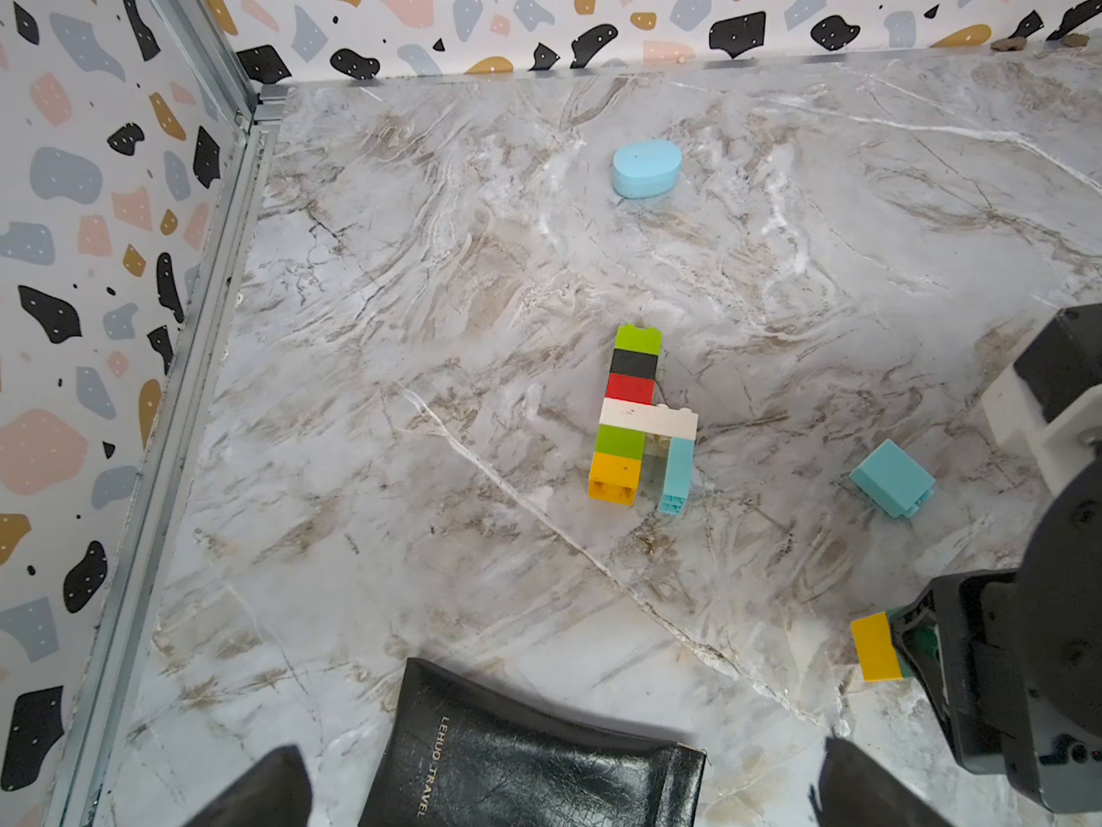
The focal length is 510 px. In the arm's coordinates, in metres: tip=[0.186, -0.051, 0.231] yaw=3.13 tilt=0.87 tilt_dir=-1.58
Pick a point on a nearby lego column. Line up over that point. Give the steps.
Nearby lego column: at (630, 414)
Where the gripper would land: (563, 730)
Error right in the image ≈ 0.046 m
Error up in the image ≈ 0.181 m
Image right, in the arm's axes = (cos(yaw), sin(yaw)) = (cos(3.13), sin(3.13)) = (-1.000, 0.012)
Image up, in the arm's axes = (-sin(yaw), cos(yaw)) = (-0.012, -1.000)
Move = error right · image right + error up · image up = 0.046 · (-1.000, 0.012) + 0.181 · (-0.012, -1.000) = (-0.048, -0.180) m
Target = tip + move = (0.186, -0.051) + (-0.048, -0.180) = (0.138, -0.231) m
Distance to move = √((-0.048)² + (-0.180)²) = 0.186 m
Lined up before the move (within 0.02 m)? 0.186 ≥ 0.02, so no
